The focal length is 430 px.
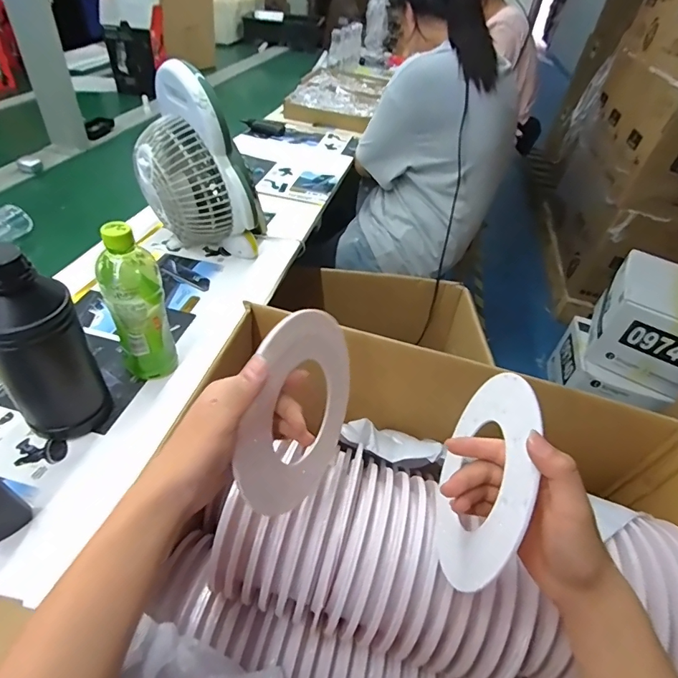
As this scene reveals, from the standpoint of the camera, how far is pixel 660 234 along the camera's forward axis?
172.9 cm

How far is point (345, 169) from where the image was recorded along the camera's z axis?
3.795 ft

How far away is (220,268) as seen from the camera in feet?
2.557

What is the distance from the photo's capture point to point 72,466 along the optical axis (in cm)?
47.4

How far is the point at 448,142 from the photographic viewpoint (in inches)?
39.88

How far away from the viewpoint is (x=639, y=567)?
1.454 feet

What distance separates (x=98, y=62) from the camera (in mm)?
1819

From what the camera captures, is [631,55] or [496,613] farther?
[631,55]

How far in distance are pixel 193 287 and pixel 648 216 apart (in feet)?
5.792

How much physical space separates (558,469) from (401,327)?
0.841 metres

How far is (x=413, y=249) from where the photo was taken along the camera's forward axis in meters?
1.133

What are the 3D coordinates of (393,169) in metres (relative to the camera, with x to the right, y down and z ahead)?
(0.140, -0.438, 1.115)

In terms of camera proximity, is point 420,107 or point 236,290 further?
point 420,107

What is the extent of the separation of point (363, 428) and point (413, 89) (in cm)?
82.9

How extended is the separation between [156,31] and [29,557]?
5.111 feet

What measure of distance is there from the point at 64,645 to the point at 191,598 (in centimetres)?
28.4

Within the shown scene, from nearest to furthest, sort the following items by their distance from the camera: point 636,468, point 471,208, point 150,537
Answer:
point 150,537
point 636,468
point 471,208

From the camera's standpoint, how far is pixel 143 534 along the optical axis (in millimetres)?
298

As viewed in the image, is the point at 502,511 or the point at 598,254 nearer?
the point at 502,511

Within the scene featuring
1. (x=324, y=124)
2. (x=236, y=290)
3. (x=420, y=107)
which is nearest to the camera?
(x=236, y=290)

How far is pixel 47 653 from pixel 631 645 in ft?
1.187

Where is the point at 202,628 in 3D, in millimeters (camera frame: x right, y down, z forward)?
(-159, 337, 502)

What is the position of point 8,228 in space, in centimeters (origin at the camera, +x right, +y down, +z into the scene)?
(-59.1, -19.7, 77.1)
